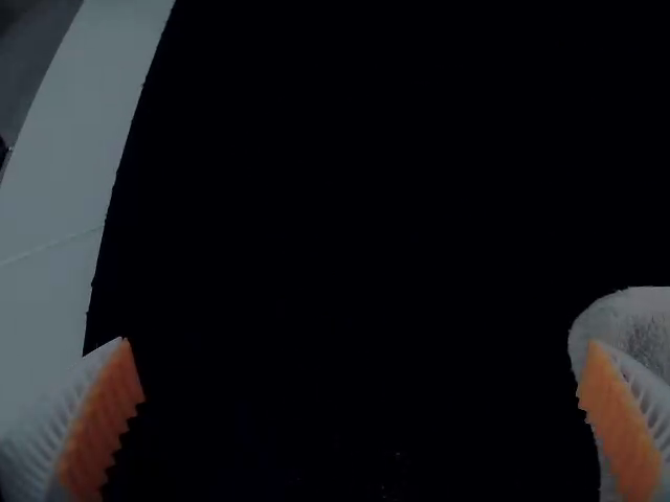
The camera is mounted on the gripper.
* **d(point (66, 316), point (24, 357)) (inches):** 1.9
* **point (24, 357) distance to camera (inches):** 12.1
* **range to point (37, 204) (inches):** 15.0
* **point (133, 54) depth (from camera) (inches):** 16.5
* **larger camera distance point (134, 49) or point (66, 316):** point (134, 49)
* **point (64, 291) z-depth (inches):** 12.6
